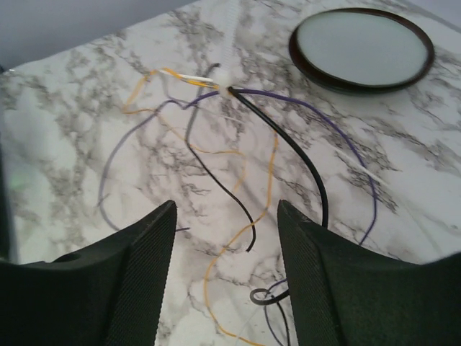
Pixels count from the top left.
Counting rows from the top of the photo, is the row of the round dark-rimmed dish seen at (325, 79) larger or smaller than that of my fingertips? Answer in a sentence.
The row number is smaller for the round dark-rimmed dish seen at (325, 79).
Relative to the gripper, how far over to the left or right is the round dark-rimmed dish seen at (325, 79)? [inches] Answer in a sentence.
The side offset from the fingertips to the round dark-rimmed dish seen at (325, 79) works out to 5.3 in right.
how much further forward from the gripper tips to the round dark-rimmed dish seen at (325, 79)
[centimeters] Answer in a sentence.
In the gripper's forward direction, the gap from the tips to the round dark-rimmed dish seen at (325, 79) measures 26.5 cm.
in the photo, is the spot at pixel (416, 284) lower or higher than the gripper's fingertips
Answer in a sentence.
In the photo, the spot at pixel (416, 284) appears lower than the gripper's fingertips.
